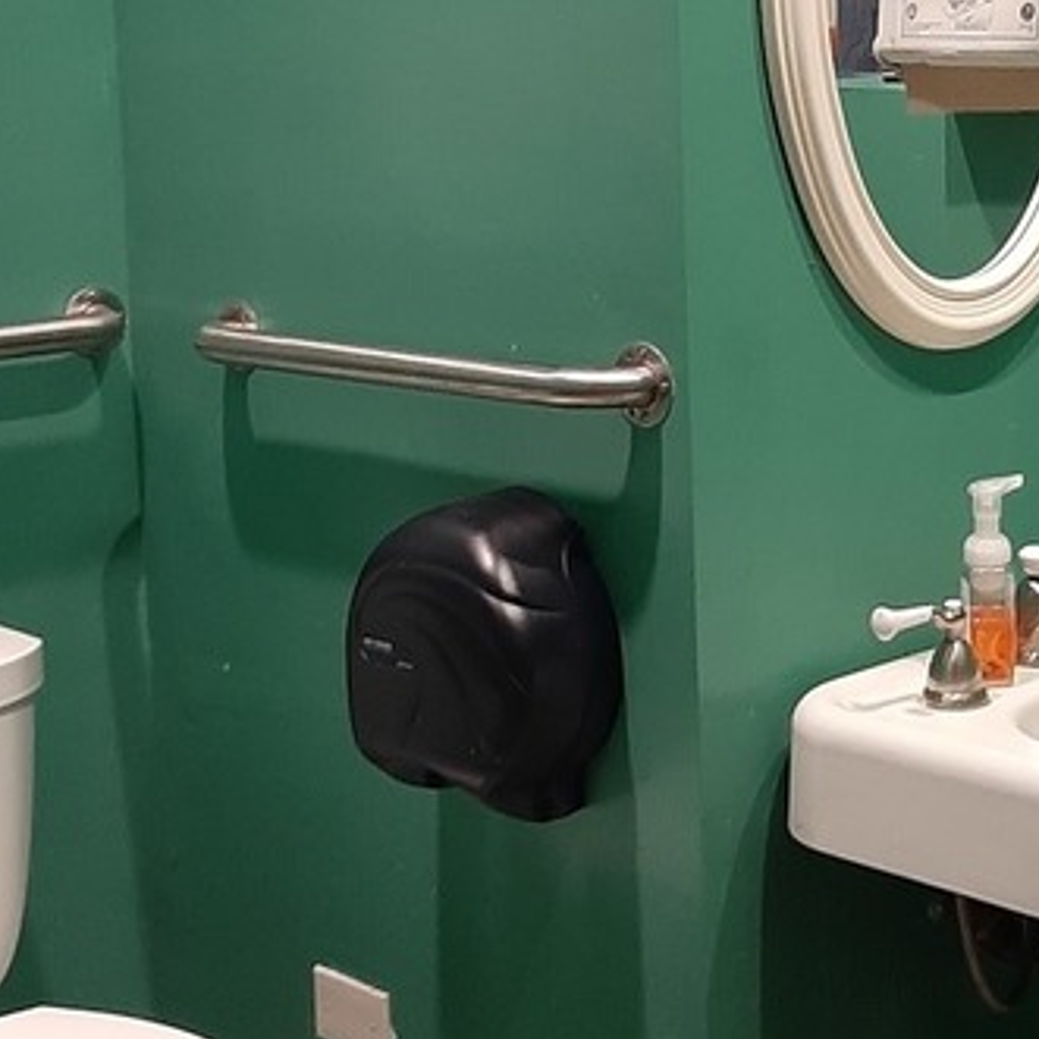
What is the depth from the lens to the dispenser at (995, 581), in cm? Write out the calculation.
Edges: (993, 476), (990, 688)
Real size parallel to the image plane ≈ 19.9 cm
Size in the image = √((993 − 990)² + (688 − 476)²) = 212 px
Focal length ≈ 2540 px
Depth = focal length × real size ÷ size in the image = 2540 × 19.9 ÷ 212 = 238.4 cm
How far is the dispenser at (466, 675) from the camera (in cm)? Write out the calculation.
Edges: (507, 488), (510, 820)
Real size parallel to the image plane ≈ 30.9 cm
Size in the image = √((510 − 507)² + (820 − 488)²) = 332 px
Depth = focal length × real size ÷ size in the image = 2540 × 30.9 ÷ 332 = 236.4 cm
